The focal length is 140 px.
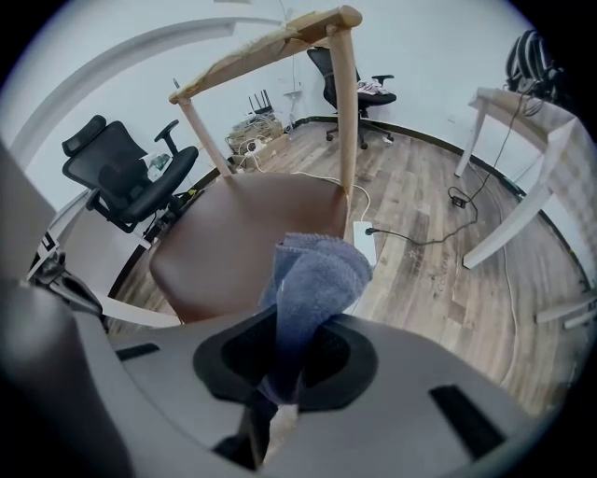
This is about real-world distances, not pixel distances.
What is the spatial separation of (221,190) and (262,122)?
1.30 meters

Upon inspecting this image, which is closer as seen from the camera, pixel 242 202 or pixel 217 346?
pixel 217 346

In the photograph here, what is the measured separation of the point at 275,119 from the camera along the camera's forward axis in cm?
124.1

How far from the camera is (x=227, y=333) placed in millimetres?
60

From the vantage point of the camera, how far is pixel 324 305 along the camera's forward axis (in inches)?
2.91

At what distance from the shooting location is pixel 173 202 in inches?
27.03

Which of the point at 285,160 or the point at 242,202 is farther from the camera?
the point at 285,160

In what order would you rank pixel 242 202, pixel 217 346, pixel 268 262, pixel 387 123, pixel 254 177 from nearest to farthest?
pixel 217 346
pixel 268 262
pixel 242 202
pixel 254 177
pixel 387 123

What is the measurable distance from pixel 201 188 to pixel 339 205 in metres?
1.48

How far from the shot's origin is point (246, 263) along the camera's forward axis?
19.7 centimetres

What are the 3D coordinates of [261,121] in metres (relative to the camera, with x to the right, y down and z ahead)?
(-0.275, -1.146, 1.123)

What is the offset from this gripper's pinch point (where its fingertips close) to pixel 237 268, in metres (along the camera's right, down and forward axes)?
(-0.069, -0.012, 0.088)

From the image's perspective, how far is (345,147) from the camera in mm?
181

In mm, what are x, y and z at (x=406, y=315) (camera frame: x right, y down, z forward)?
(446, 288, 415)

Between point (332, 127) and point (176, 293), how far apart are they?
212.3cm

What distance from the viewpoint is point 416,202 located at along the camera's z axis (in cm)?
66.2

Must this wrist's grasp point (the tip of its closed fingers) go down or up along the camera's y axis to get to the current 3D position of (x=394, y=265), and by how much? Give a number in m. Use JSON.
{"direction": "down", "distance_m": 0.057}

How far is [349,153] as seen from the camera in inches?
7.33

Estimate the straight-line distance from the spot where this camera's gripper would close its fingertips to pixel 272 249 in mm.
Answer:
104

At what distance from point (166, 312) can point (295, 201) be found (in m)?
0.99

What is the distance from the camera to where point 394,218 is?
0.64 meters

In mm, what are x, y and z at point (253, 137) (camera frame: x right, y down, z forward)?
(-348, -969, 1147)

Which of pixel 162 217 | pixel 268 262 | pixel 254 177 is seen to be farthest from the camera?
pixel 162 217

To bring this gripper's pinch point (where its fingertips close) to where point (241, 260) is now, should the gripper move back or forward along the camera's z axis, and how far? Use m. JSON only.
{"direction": "forward", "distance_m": 0.094}

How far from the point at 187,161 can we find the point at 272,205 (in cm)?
68.5

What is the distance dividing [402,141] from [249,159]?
5.102 ft

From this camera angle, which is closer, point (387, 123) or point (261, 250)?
point (261, 250)
